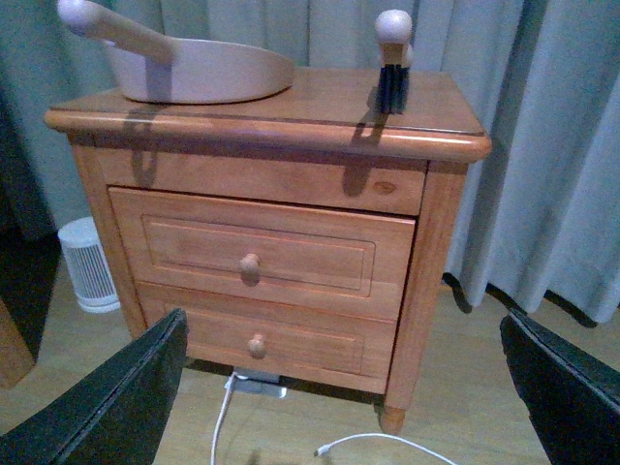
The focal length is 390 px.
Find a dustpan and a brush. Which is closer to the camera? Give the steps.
Dustpan: pixel (158, 68), depth ≈ 40.9 cm
Brush: pixel (394, 36), depth ≈ 33.3 cm
Compare the depths: 33.3 < 40.9
Closer to the camera: brush
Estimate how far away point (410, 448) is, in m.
0.606
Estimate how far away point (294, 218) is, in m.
0.436
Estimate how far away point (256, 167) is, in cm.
40.9
